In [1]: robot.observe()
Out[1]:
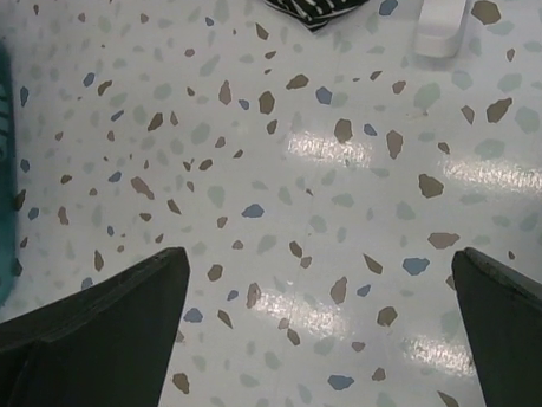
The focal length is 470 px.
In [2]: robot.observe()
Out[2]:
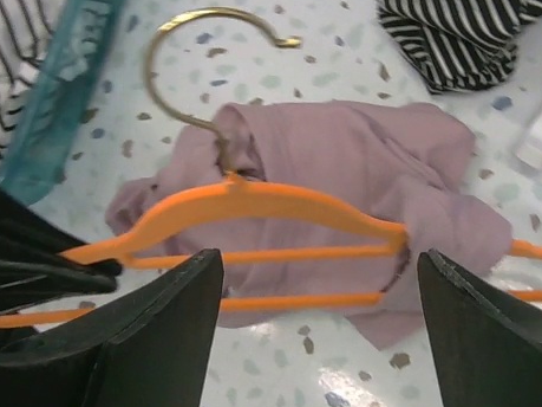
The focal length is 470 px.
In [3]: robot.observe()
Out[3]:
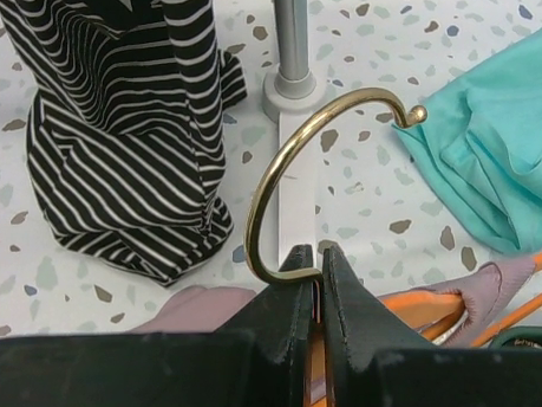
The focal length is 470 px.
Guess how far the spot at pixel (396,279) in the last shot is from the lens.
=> 358 mm.
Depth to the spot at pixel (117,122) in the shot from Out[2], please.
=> 491 mm.
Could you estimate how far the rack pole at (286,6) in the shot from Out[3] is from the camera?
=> 318 mm.
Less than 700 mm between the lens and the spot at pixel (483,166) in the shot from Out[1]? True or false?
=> True.
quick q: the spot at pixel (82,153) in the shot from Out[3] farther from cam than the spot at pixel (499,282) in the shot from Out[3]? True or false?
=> True.
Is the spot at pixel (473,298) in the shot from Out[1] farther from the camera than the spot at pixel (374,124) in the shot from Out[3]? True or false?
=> False.
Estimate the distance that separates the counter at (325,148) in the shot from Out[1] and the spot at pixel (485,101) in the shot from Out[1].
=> 119 mm.
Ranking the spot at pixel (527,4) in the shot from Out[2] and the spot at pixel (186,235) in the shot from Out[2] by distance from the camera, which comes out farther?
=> The spot at pixel (186,235) in the shot from Out[2].
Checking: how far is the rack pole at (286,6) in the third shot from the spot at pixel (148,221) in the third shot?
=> 171 mm.
